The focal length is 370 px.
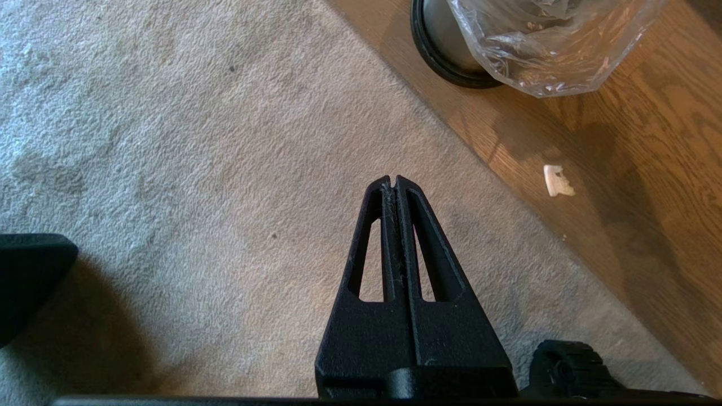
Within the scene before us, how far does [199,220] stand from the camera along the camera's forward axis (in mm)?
611

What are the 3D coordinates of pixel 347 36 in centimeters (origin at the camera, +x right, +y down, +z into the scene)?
(-2.3, -28.6, 59.6)

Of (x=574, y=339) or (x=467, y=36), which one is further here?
(x=574, y=339)

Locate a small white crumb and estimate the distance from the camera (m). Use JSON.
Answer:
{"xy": [558, 180], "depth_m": 0.618}

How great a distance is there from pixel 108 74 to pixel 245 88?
225mm

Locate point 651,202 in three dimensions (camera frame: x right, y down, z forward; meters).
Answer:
(0.495, -0.016, 0.623)

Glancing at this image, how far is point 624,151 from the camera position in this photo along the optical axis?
24.27 inches

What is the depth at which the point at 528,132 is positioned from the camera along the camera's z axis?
2.009 feet

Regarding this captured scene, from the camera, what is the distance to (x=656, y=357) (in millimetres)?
640

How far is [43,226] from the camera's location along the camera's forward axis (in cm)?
60.9

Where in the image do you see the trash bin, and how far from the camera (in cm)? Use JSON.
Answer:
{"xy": [446, 44], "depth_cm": 54.2}

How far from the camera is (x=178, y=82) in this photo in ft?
1.952

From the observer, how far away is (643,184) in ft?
2.036

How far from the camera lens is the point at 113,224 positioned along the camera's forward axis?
0.610 m

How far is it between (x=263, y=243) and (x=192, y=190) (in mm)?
146

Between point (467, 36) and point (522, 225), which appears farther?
point (522, 225)

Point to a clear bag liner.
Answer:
(541, 44)

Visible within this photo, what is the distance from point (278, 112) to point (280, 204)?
0.152 meters
